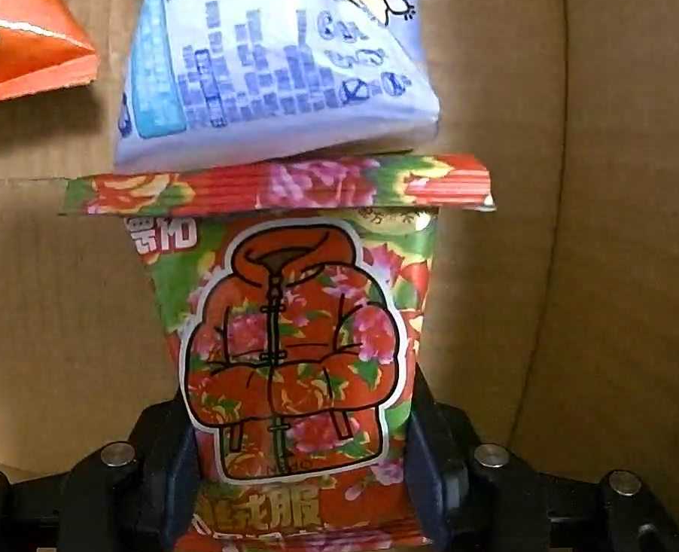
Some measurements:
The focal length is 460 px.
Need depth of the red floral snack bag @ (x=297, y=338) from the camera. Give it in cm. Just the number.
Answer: 9.0
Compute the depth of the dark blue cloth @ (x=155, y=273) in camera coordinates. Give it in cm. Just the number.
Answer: No dark blue cloth in view.
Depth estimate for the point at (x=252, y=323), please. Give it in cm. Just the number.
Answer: 8.9
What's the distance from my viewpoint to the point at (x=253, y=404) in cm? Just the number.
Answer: 9.2
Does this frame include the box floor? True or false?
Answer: True.
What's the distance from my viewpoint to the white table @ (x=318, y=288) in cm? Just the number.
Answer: No white table in this image.
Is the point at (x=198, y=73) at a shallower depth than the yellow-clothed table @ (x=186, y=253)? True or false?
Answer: Not visible.
